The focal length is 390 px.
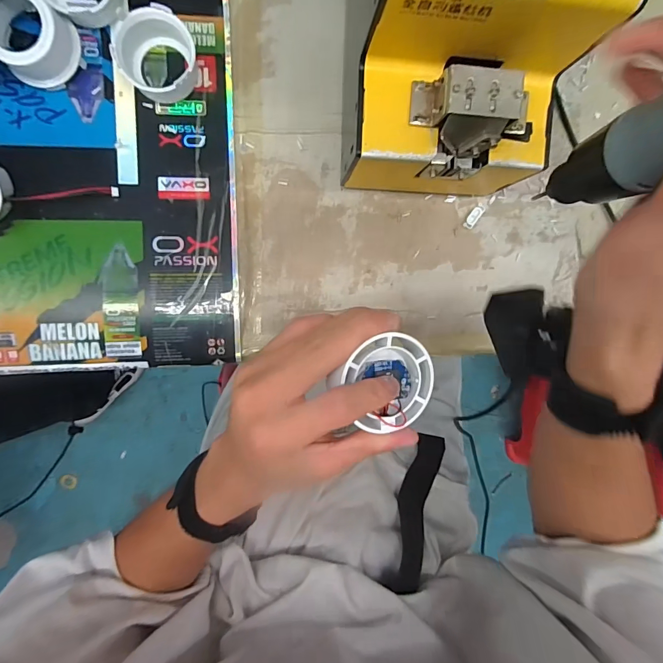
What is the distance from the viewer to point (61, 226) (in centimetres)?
29.1

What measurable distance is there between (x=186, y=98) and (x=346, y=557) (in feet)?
1.37

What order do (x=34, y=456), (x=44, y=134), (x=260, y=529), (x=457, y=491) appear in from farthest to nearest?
(x=34, y=456), (x=457, y=491), (x=260, y=529), (x=44, y=134)

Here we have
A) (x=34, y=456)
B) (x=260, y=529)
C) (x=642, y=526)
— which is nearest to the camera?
(x=642, y=526)

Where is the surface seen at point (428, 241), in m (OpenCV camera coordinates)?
(0.082, -0.075, 0.329)

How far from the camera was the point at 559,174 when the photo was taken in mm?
198

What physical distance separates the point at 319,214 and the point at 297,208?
1.9 centimetres

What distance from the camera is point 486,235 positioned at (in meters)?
0.33

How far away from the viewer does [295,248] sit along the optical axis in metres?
0.32

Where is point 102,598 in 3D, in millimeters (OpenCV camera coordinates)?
(-160, 187, 275)

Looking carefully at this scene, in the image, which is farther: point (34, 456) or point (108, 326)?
point (34, 456)

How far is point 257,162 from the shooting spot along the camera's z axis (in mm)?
308

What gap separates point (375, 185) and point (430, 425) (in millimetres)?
263

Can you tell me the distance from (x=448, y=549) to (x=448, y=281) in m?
0.28

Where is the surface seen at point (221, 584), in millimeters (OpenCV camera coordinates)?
(-98, 226, 351)

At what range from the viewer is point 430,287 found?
330 mm

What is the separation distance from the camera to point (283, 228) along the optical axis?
12.34 inches

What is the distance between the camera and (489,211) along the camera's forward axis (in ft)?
1.09

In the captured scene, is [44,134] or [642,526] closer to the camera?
[642,526]

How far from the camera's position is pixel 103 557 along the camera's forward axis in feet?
0.99

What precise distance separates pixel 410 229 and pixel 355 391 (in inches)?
7.49

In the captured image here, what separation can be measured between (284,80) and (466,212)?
0.18 meters
